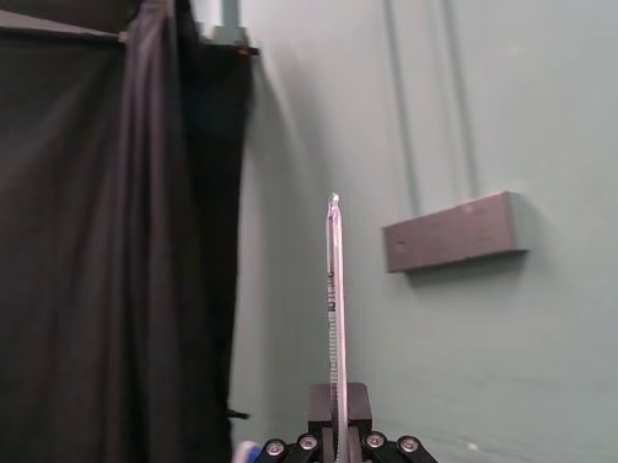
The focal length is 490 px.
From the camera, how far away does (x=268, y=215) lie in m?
1.319

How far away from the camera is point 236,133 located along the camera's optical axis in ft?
4.436

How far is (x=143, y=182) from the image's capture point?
1.044 meters

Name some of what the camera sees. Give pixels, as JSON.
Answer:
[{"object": "thermometer", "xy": [337, 315]}]

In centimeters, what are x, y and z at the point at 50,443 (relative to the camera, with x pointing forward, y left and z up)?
(106.7, 57.1, -47.1)

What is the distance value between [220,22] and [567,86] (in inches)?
45.88

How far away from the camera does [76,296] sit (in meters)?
1.137

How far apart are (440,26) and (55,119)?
3.030 ft

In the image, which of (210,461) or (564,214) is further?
(210,461)

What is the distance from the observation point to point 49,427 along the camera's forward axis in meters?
1.072

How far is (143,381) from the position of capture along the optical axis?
961 mm

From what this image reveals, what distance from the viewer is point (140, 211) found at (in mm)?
1029

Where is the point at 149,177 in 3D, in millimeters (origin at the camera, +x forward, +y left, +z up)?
(1046, 346, 118)

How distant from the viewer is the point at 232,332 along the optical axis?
125.6 centimetres

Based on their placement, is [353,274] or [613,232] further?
[353,274]

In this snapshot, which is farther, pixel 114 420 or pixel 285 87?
pixel 285 87

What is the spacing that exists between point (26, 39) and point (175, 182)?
1.975 feet

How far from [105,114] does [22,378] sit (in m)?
0.664
